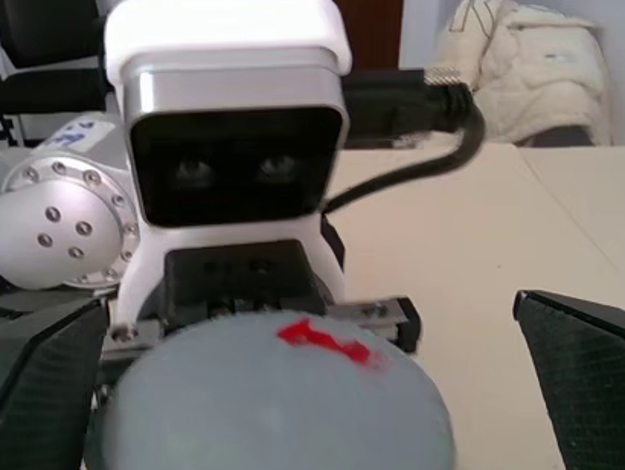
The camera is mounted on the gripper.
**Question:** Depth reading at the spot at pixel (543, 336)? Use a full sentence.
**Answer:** The z-distance from the camera to the spot at pixel (543, 336) is 97 mm.

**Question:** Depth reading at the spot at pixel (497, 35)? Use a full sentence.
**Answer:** The z-distance from the camera to the spot at pixel (497, 35) is 1152 mm.

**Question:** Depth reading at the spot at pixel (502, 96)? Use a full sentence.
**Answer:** The z-distance from the camera to the spot at pixel (502, 96) is 1113 mm.

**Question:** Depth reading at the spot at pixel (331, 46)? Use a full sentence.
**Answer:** The z-distance from the camera to the spot at pixel (331, 46) is 115 mm.

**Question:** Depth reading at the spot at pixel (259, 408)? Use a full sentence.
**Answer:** The z-distance from the camera to the spot at pixel (259, 408) is 74 mm.

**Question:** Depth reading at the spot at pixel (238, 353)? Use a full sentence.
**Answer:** The z-distance from the camera to the spot at pixel (238, 353) is 84 mm.

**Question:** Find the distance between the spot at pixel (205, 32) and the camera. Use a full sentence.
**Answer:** Relative to the camera, the spot at pixel (205, 32) sits at a depth of 111 mm.

